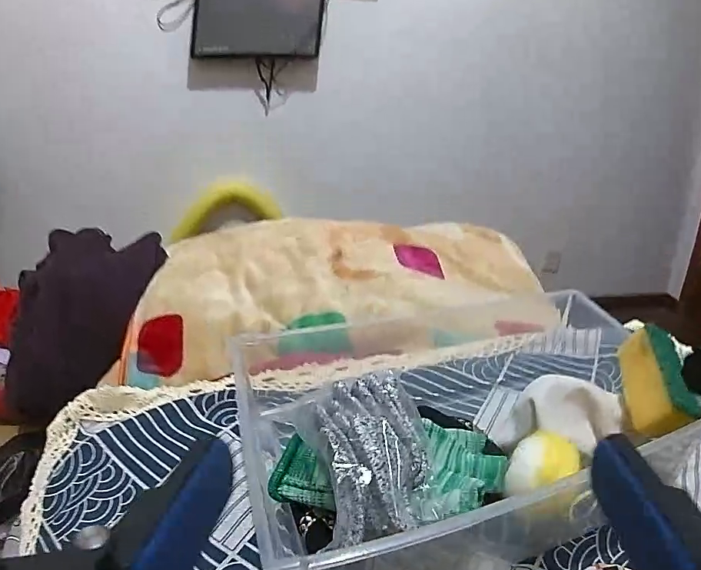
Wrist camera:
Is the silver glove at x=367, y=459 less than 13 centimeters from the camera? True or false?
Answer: False.
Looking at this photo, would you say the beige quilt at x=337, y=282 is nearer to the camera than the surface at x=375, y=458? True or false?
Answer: False.
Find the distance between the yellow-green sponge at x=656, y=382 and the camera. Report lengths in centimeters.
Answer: 21.0 centimeters.
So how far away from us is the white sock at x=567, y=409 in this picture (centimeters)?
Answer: 23.8 centimeters.
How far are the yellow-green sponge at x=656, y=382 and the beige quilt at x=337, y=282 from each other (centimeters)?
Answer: 55.1 centimeters.
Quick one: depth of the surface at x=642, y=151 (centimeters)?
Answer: 176.6 centimeters.
